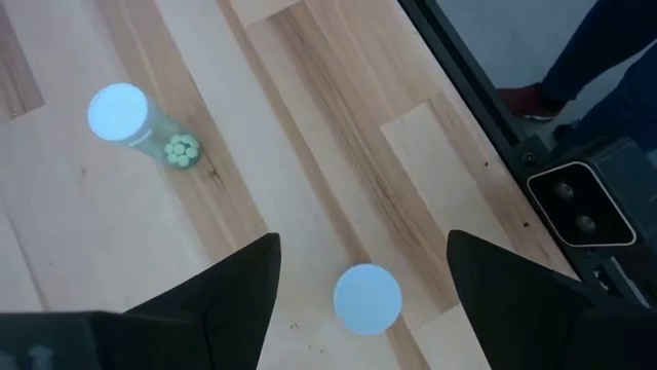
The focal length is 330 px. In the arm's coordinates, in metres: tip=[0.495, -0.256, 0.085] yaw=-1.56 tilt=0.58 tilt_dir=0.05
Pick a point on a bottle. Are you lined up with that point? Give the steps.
Bottle: at (128, 121)
Spot straight below the gripper: (353, 255)
Offset right in the image ≈ -0.098 m
Offset up in the image ≈ 0.054 m
Image right, in the arm's axes = (cos(yaw), sin(yaw)) = (cos(-1.56), sin(-1.56)) = (0.011, -1.000)
Image up, in the arm's axes = (-sin(yaw), cos(yaw)) = (1.000, 0.011)
Move = offset right · image right + offset up · image up = -0.098 · (0.011, -1.000) + 0.054 · (1.000, 0.011) = (0.053, 0.099) m
Target = tip + move = (0.495, -0.256) + (0.053, 0.099) = (0.548, -0.157) m
Length of the move = √(0.053² + 0.099²) = 0.112 m
Lined up (within 0.02 m)? 0.112 ≥ 0.02, so no
